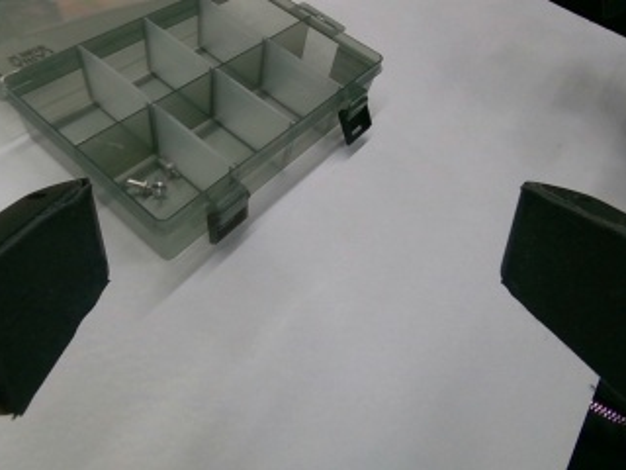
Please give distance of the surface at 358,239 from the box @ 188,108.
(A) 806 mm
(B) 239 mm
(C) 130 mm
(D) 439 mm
(C) 130 mm

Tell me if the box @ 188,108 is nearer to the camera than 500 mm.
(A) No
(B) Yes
(B) Yes

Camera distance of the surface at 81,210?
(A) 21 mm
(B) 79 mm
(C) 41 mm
(B) 79 mm

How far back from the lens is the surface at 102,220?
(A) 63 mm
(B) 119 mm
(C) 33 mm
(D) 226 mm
(D) 226 mm

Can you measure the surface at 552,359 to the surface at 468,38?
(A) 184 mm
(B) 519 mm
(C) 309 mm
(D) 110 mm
(C) 309 mm

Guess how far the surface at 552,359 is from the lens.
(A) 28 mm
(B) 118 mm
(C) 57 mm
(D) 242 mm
(D) 242 mm

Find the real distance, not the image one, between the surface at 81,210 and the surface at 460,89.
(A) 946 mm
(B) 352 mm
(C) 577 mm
(B) 352 mm

